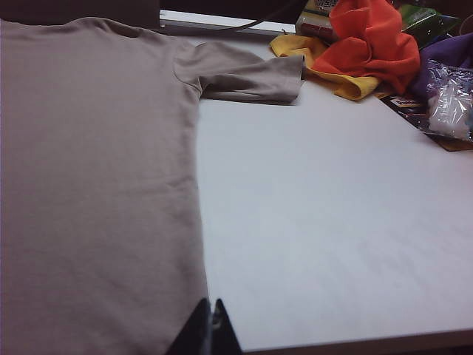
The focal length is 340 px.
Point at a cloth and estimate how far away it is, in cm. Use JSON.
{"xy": [372, 48], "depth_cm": 57.9}
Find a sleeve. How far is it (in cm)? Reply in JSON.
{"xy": [214, 77], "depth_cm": 47.2}
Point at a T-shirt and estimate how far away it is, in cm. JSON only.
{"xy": [104, 273], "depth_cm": 23.1}
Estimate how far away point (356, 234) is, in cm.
29.9
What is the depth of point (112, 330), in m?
0.201
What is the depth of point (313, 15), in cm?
66.1
